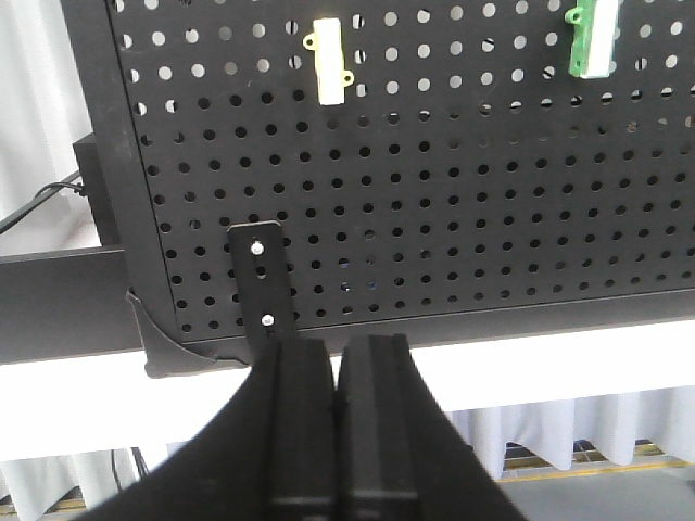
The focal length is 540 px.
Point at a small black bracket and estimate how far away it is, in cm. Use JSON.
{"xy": [262, 284], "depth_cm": 30.7}
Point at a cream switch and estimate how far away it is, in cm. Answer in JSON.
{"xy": [328, 64], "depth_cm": 25.4}
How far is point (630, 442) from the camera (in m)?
1.277
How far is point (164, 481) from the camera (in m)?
0.067
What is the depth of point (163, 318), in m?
0.314
